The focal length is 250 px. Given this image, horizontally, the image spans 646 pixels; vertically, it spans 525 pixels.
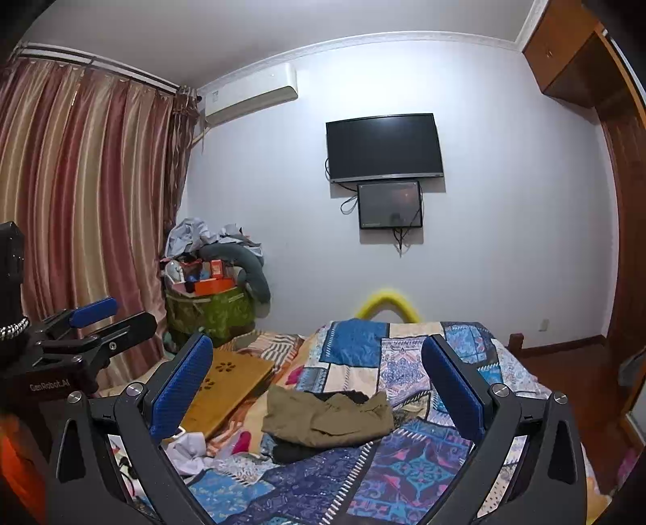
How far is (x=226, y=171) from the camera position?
1.87 metres

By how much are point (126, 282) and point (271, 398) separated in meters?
1.39

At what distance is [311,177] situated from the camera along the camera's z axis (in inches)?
64.97

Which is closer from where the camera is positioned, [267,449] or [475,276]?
[267,449]

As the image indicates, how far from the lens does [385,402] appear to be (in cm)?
51.8

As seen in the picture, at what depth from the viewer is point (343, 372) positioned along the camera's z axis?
750mm

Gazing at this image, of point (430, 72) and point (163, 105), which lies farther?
point (163, 105)

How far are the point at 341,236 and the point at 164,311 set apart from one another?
4.692 ft

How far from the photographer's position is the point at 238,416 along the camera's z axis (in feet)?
2.04

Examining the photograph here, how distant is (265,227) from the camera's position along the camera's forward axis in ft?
5.96

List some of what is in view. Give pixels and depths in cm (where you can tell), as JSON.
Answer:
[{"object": "curtain", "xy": [81, 202]}, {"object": "TV", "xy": [384, 148], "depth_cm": 138.9}, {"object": "wooden board", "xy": [226, 384], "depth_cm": 74.2}]

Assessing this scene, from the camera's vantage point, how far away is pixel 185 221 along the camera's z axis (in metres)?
1.87

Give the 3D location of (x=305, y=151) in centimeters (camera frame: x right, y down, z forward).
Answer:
(-7.4, -82.0, 163.3)

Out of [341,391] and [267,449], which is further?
[341,391]

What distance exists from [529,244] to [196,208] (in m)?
2.66

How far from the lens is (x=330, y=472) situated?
1.031ft

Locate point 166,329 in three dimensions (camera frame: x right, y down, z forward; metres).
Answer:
(-1.107, 0.458, 1.580)

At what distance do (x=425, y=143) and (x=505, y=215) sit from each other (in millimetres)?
708
